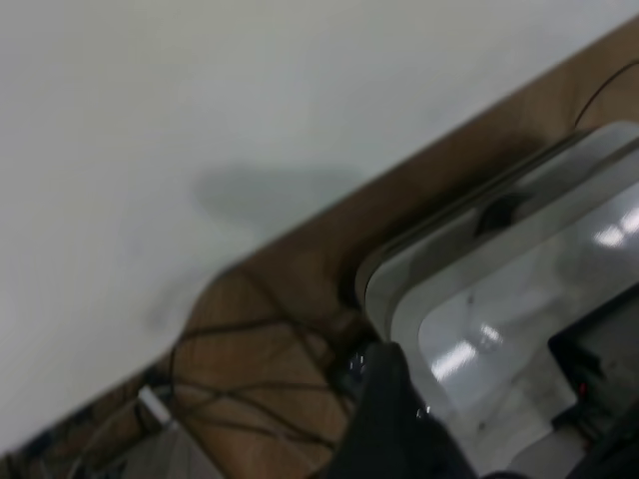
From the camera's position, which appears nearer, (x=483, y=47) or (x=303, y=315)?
(x=483, y=47)

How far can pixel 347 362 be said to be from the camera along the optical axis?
1.140 m

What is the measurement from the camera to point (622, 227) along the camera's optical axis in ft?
2.461

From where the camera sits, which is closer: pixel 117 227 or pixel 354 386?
pixel 117 227

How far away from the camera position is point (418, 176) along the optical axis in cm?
111.7

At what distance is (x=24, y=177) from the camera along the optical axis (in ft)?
1.017

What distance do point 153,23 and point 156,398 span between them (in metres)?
0.884

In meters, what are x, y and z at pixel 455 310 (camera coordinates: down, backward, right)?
(0.077, -0.729, 0.154)

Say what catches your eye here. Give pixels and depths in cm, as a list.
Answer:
- brown floor (300, 299): 110.8 cm
- pale rounded base plate (518, 299): 73.8 cm

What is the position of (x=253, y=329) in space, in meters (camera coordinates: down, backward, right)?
(0.150, -1.102, -0.132)

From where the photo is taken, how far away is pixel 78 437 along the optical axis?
3.464 feet

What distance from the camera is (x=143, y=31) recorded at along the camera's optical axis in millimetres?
316

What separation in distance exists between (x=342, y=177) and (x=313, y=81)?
0.054m

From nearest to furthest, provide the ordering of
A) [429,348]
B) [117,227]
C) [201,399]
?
[117,227]
[429,348]
[201,399]

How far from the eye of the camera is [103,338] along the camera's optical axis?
0.317 metres

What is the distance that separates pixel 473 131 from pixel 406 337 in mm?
543

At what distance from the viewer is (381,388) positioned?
10.4 cm

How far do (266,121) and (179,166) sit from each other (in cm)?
5.1
